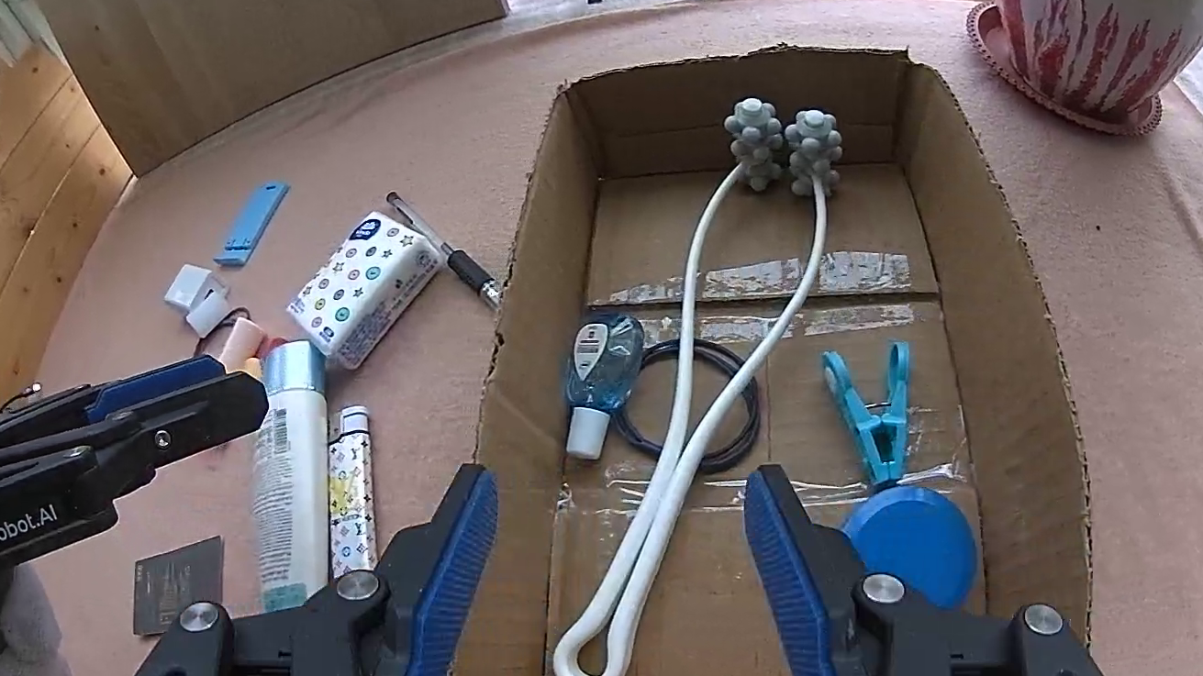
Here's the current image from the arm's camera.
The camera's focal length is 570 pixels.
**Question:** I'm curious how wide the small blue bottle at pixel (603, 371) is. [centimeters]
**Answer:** ~2.5 centimeters

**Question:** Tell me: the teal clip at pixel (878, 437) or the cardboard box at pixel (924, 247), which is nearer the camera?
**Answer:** the teal clip

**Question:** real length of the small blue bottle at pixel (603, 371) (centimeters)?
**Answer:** ~5.7 centimeters

